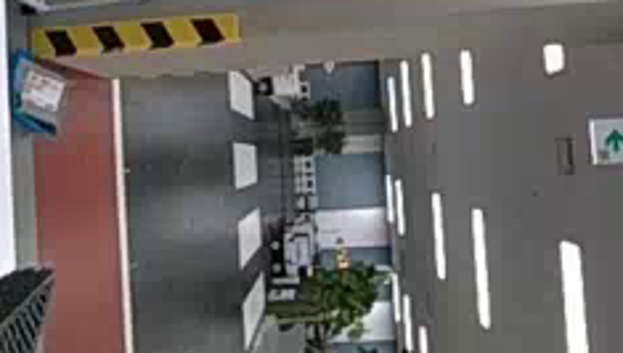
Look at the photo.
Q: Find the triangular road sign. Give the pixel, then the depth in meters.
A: There isn't a triangular road sign in this view.
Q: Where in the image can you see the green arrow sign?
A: (613, 141)
